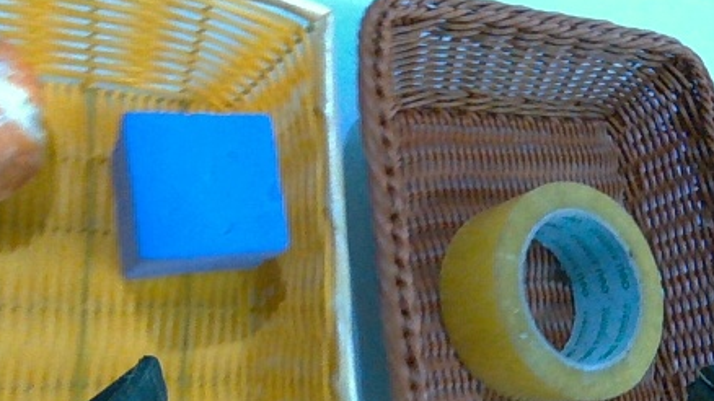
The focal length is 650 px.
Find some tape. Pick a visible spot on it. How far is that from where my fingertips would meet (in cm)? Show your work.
Where the fingertips would meet: at (417, 385), depth ≈ 10.2 cm
Tape: at (602, 251), depth ≈ 35.5 cm
Ahead = object depth - fingertip depth = 35.5 - 10.2 = 25.3 cm
Right of the fingertips ≈ 12.3 cm
Down from the fingertips ≈ -2.0 cm
Straight-line distance = √(ahead² + right² + down²) = √(25.3² + 12.3² + (-2.0)²) = 28.2 cm
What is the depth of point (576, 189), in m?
0.334
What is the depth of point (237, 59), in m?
0.310
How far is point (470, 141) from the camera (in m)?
0.379
